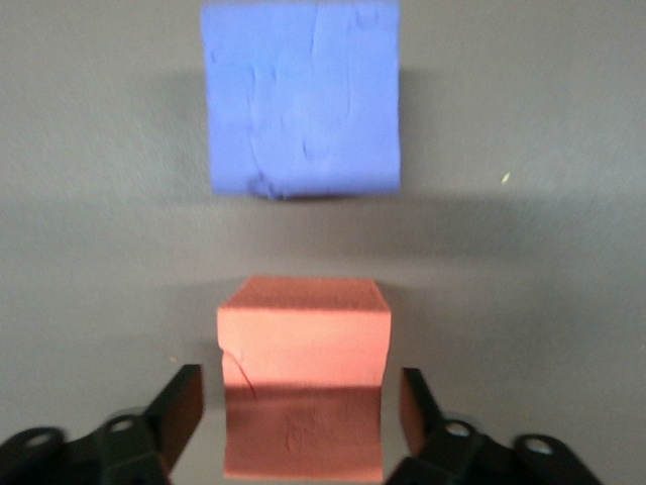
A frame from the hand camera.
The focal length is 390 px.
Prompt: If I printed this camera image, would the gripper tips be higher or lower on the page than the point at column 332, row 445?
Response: In the camera image, the gripper tips appear higher than the point at column 332, row 445.

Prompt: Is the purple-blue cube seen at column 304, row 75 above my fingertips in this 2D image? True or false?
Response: True.

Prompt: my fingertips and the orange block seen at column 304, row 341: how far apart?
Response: Looks like 0.047 metres.

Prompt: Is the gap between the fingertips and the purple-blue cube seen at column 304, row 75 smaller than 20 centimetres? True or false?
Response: True.

